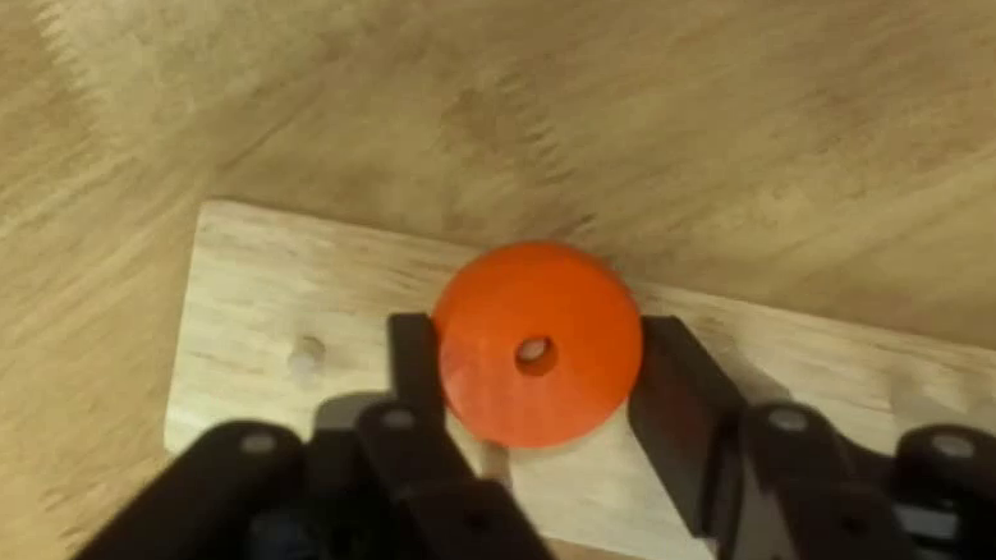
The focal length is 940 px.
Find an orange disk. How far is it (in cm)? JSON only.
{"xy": [537, 283], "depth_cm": 15.8}
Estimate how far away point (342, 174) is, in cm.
19.5
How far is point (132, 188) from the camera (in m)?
0.200
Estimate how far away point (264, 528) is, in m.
0.111
